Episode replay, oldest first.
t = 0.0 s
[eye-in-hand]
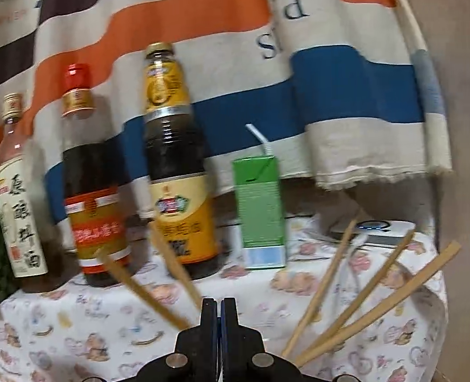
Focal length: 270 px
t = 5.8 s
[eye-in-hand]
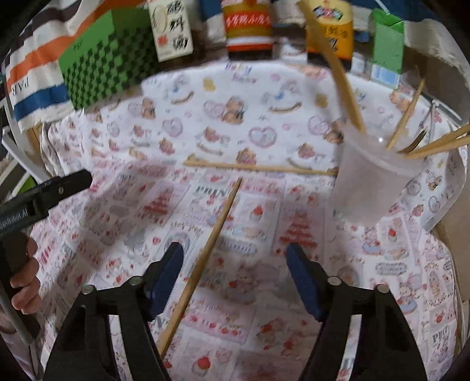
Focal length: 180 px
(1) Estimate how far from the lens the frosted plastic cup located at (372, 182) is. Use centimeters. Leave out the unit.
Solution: 13.1
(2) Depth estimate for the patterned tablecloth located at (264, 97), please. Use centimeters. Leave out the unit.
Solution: 18.4
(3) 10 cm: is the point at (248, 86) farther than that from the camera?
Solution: Yes.
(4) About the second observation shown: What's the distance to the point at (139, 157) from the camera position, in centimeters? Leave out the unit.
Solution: 30.5
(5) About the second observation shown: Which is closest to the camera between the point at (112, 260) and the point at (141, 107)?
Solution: point at (112, 260)
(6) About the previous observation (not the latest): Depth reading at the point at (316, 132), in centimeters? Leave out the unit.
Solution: 21.5
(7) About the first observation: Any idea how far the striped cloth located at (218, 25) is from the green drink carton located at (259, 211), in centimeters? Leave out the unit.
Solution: 22.4
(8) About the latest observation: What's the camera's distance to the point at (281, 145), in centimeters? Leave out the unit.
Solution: 22.6
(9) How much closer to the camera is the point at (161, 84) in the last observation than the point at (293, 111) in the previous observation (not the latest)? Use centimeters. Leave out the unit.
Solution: 10.3
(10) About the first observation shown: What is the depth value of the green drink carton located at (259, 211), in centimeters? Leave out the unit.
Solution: 25.1
